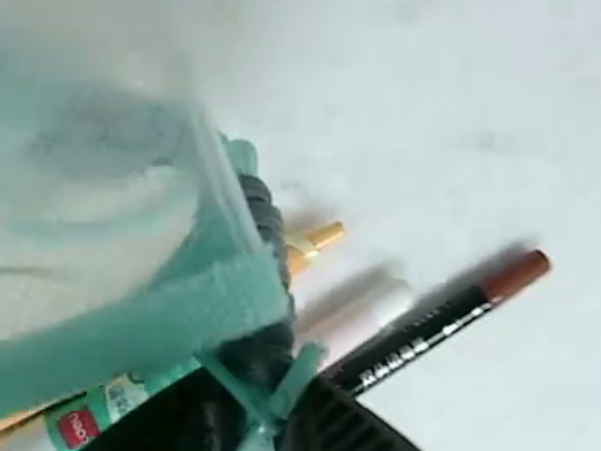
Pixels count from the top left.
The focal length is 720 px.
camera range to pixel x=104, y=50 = 18 centimeters.
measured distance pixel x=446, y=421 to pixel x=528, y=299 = 5 centimeters.
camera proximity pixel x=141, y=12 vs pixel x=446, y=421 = Pixel x=141, y=12.
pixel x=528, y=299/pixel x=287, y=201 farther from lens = Pixel x=528, y=299.
